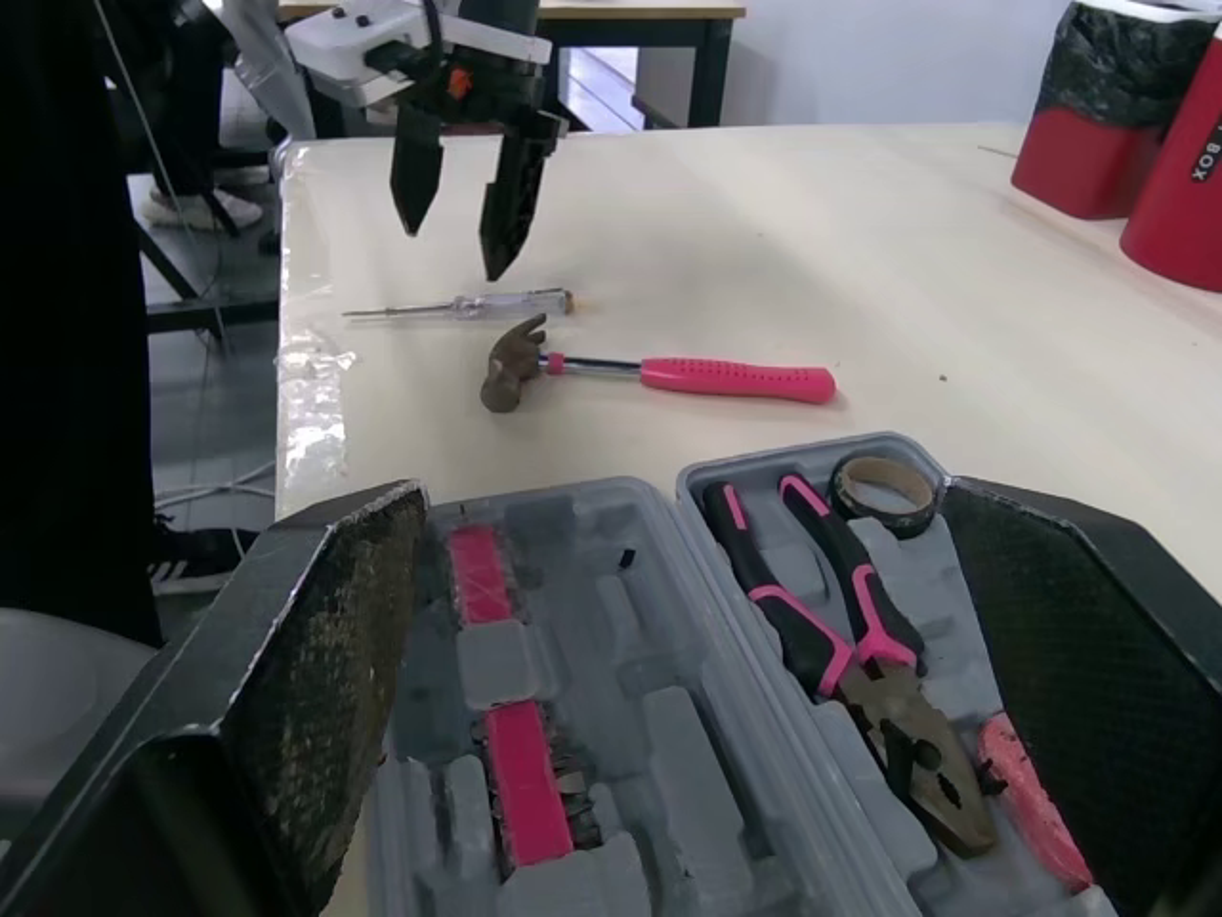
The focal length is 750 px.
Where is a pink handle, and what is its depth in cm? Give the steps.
Position in the image: (701, 377)
Edge pixels: (641, 370), (835, 387)
Apparent size = sqrt((835 - 641)**2 + (387 - 370)**2) = 195 px
Actual size ~ 9.9 cm
Distance from the camera = focal length * actual size / apparent size = 750 * 9.9 / 195 = 38.1 cm
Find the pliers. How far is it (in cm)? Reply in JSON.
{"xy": [871, 677], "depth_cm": 24.5}
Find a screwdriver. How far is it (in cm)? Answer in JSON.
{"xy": [554, 300], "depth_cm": 44.6}
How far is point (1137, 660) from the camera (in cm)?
6.3
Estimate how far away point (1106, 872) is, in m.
0.068
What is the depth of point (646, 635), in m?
0.254
